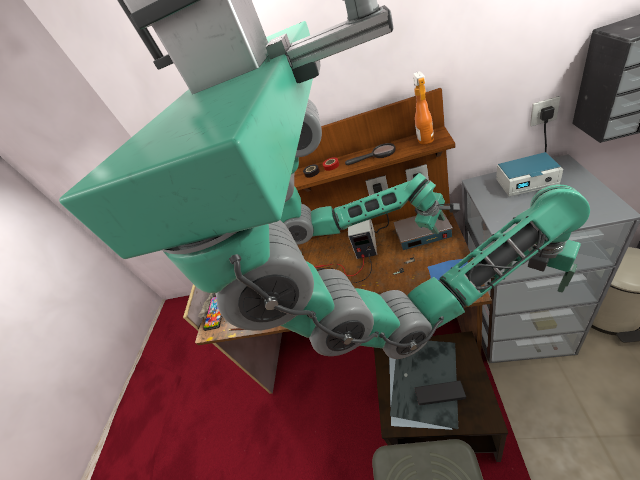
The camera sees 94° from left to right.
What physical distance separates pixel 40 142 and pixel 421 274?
2.243m

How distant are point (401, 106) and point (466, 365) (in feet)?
3.311

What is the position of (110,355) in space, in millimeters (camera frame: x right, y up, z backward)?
(-1519, -837, -2171)

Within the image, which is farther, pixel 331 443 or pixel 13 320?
pixel 13 320

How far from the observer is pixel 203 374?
6.767 ft

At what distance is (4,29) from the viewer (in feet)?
4.542

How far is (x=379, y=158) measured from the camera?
3.541 ft

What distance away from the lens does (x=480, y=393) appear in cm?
109.1

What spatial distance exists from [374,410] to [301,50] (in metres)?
1.643

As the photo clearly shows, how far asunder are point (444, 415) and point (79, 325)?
2276 millimetres

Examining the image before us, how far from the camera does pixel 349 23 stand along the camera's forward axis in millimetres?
391

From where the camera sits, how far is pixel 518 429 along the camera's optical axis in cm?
130.9

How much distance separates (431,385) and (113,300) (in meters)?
2.336

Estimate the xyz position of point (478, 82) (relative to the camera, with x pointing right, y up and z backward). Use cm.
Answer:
(53.8, 53.4, -101.6)

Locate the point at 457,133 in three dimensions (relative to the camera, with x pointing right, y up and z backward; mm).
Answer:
(522, 404, -1138)

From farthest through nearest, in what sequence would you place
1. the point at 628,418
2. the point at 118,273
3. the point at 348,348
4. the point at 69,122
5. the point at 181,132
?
the point at 118,273 > the point at 69,122 > the point at 628,418 > the point at 348,348 > the point at 181,132

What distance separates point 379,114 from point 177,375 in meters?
2.141

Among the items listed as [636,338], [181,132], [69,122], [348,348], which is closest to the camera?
[181,132]

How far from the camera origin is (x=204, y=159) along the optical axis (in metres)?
0.223

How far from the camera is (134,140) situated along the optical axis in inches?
12.90

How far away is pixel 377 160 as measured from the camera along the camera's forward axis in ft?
3.524

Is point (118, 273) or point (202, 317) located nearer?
point (202, 317)

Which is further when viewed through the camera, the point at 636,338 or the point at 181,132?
the point at 636,338
